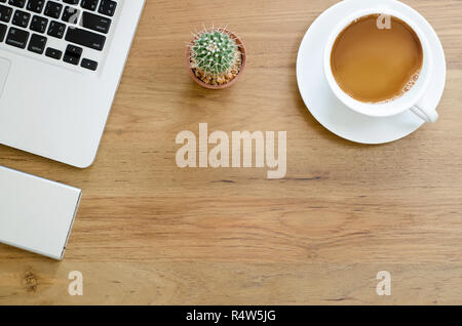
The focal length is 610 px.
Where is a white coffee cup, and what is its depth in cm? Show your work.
Position in the image: (408, 96)
Endpoints: (335, 27), (435, 121)
Span in the image = √((435 − 335)² + (121 − 27)²) = 137 px
True span ≈ 12.6 cm
Distance = focal length × true span / span in the image = 610 × 12.6 / 137 = 56.1 cm
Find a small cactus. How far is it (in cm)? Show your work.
Position in the image: (215, 56)
Endpoints: (204, 29), (225, 83)
Span in the image = √((225 − 204)² + (83 − 29)²) = 58 px
True span ≈ 5.3 cm
Distance = focal length × true span / span in the image = 610 × 5.3 / 58 = 55.7 cm
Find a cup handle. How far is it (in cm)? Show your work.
Position in the image: (425, 112)
Endpoints: (414, 106), (437, 119)
Span in the image = √((437 − 414)² + (119 − 106)²) = 26 px
True span ≈ 2.5 cm
Distance = focal length × true span / span in the image = 610 × 2.5 / 26 = 58.7 cm
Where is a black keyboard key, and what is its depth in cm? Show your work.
Position in the image: (85, 38)
Endpoints: (66, 34), (104, 43)
Span in the image = √((104 − 66)² + (43 − 34)²) = 39 px
True span ≈ 3.7 cm
Distance = focal length × true span / span in the image = 610 × 3.7 / 39 = 57.9 cm
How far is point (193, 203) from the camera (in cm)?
60.5
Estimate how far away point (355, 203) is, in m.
0.603
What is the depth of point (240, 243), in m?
0.605
